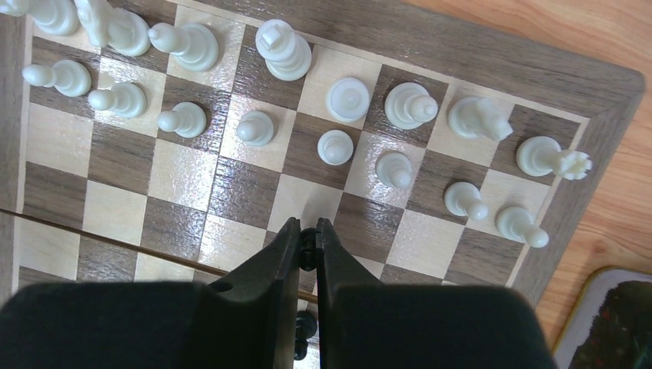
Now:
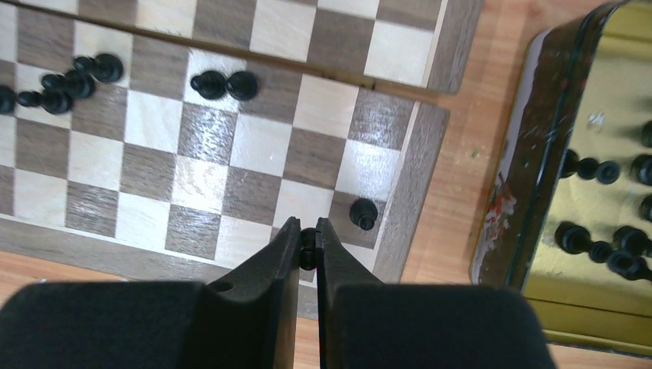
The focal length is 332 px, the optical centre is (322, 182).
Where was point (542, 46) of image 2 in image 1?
[606, 299]
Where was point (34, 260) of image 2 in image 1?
out of view
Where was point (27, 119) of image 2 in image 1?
hidden
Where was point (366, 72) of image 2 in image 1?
hidden
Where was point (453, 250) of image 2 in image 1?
out of view
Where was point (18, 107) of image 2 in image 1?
hidden
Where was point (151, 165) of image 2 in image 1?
out of view
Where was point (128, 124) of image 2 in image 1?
hidden
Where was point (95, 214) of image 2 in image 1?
out of view
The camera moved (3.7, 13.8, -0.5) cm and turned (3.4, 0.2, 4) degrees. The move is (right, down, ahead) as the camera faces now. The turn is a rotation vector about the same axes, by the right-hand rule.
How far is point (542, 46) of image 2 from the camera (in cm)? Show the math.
In image 1: (606, 299)
Lens distortion: small
Without the rotation = (606, 299) rotated by (-3.4, -0.2, -4) degrees = (618, 301)
Parallax in y = 301 − 46 = 255 px
Pixels from centre = 301 − 182 = 119 px
Depth = (focal length × move down − pixels from centre × move ahead) / parallax = (332 × 13.8 − 119 × (-0.5)) / 255 = (4581.6 − (-59.5)) / 255 = 4641.1 / 255 = 18.2 cm
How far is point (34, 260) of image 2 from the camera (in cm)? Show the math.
In image 1: out of view, so can't triangulate
Estimated depth ≈ 23.2 cm
